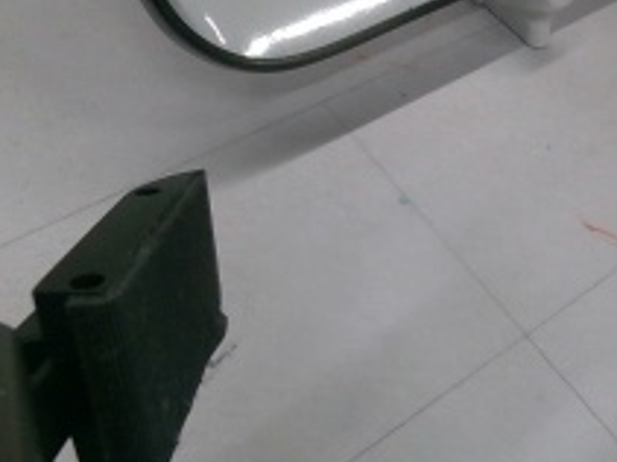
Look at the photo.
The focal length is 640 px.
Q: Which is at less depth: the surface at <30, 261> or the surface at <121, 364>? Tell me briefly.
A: I'd say the surface at <121, 364>.
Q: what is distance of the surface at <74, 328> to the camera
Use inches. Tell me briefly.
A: Maybe 3.0 inches.
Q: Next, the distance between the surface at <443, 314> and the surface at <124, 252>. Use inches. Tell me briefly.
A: My estimate is 3.7 inches.
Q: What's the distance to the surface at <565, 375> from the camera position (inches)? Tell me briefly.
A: Its depth is about 5.8 inches.
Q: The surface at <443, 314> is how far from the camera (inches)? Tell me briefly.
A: It's about 6.2 inches away.
